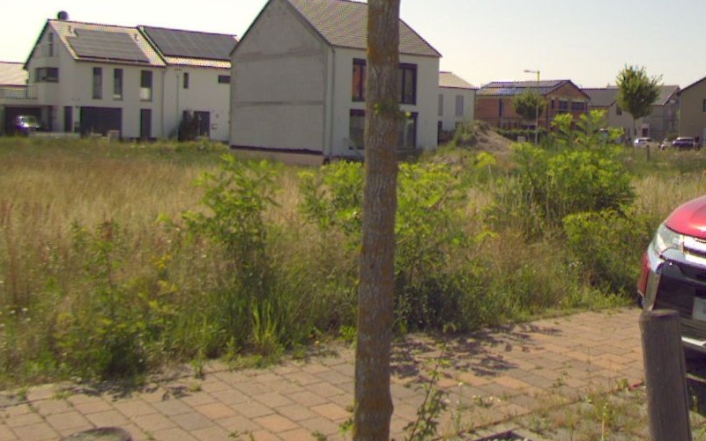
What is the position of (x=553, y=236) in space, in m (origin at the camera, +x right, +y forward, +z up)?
(1.92, 8.26, -0.16)

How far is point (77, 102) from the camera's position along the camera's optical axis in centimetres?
6617

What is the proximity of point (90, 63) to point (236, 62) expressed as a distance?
14470 mm

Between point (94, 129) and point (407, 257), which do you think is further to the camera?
point (94, 129)

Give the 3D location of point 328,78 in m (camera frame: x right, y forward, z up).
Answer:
(-1.30, 48.80, 7.57)

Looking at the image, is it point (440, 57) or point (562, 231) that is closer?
point (562, 231)

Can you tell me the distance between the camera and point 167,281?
6.12 meters

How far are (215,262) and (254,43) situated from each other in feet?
167

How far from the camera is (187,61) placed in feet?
230

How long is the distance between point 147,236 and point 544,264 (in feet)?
11.1

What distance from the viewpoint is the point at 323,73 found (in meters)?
49.2

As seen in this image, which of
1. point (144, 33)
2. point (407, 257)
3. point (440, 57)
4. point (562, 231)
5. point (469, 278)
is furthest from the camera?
point (144, 33)

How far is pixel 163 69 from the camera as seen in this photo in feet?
228

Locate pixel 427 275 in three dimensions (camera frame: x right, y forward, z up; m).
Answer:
(0.57, 6.64, -0.40)

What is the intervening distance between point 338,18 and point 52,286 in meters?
48.0

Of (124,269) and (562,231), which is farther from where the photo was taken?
(562,231)

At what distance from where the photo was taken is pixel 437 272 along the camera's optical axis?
270 inches

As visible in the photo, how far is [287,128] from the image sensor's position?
52.5 m

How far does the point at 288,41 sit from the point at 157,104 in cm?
2063

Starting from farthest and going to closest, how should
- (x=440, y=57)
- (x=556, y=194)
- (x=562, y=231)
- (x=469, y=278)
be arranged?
1. (x=440, y=57)
2. (x=556, y=194)
3. (x=562, y=231)
4. (x=469, y=278)

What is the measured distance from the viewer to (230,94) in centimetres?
5857

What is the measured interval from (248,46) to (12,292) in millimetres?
51487

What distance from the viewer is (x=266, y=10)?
54.3 metres
